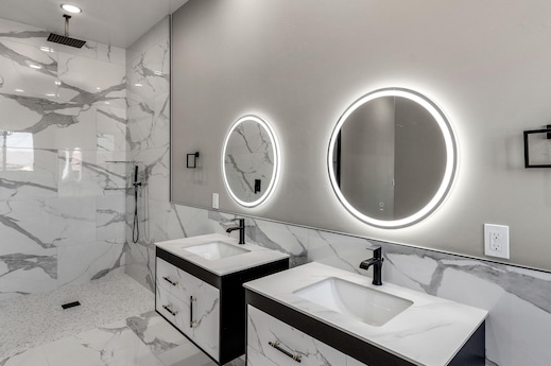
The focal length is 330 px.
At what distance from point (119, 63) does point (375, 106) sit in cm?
362

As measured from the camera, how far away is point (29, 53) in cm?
348

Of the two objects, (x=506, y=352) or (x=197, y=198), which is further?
(x=197, y=198)

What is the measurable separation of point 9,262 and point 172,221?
180 centimetres

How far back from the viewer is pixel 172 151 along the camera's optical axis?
325 centimetres

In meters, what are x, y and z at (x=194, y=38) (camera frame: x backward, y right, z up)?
(-2.87, -0.70, 1.26)

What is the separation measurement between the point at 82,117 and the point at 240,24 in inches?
96.6

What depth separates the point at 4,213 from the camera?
340 cm

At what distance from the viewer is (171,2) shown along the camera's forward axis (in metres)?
2.99

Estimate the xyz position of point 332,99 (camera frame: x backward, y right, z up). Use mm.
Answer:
(-1788, 314, 460)

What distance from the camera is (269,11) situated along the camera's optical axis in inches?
84.9

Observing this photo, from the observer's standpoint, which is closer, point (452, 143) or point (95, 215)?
point (452, 143)

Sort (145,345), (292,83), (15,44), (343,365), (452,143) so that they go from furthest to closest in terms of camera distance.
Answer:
1. (15,44)
2. (145,345)
3. (292,83)
4. (452,143)
5. (343,365)

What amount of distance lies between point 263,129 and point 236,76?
1.71ft

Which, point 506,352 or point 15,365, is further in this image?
point 15,365

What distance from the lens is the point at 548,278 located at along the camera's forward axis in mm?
1111

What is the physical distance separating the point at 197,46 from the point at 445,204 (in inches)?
93.4

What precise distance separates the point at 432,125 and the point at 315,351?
40.6 inches

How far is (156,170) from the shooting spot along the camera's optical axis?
352 centimetres

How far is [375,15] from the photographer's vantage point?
1584 mm

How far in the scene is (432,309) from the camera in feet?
4.14

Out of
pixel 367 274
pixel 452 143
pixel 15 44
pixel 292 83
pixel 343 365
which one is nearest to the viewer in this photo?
pixel 343 365

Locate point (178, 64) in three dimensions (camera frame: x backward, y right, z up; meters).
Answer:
(-3.09, -0.90, 1.11)
